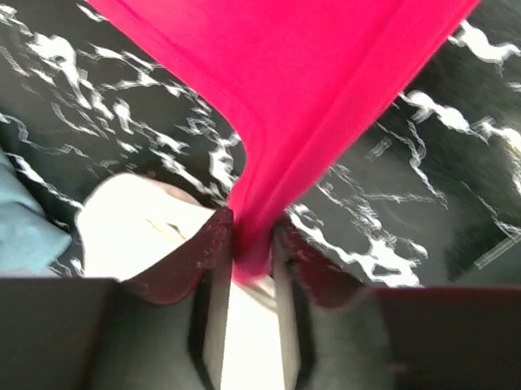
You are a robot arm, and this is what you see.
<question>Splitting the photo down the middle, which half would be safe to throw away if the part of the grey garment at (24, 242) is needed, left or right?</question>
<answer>Right</answer>
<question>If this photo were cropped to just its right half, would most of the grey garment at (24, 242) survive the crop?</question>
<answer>No</answer>
